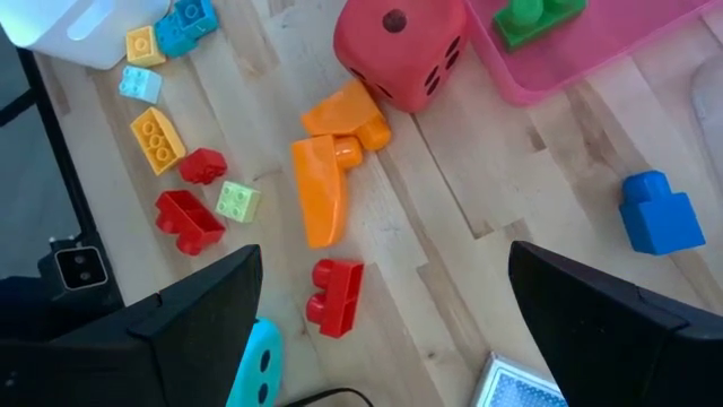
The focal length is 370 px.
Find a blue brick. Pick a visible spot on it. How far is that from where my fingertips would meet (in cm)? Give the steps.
Where the fingertips would meet: pixel (396, 265), depth: about 10.9 cm
Blue brick: pixel (663, 231), depth: about 25.7 cm
Ahead = object depth - fingertip depth = 25.7 - 10.9 = 14.8 cm
Right of the fingertips: about 20.3 cm
Down from the fingertips: about 0.1 cm
Distance = sqrt(ahead^2 + right^2 + down^2) = sqrt(14.8^2 + 20.3^2 + 0.1^2) = 25.1 cm
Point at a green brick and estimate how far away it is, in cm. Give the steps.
Pixel: (240, 197)
Opposite edges: (219, 196), (255, 208)
Size in the image = sqrt((255 - 219)^2 + (208 - 196)^2) = 38 px
Actual size: about 3.7 cm
Depth = focal length * actual size / size in the image = 370 * 3.7 / 38 = 36.0 cm
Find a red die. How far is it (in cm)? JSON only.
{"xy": [400, 37], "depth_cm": 25.8}
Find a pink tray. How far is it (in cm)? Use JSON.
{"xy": [616, 24], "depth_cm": 29.6}
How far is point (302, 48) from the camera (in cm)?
36.1
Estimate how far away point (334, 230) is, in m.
0.32
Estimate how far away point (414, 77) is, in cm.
26.4
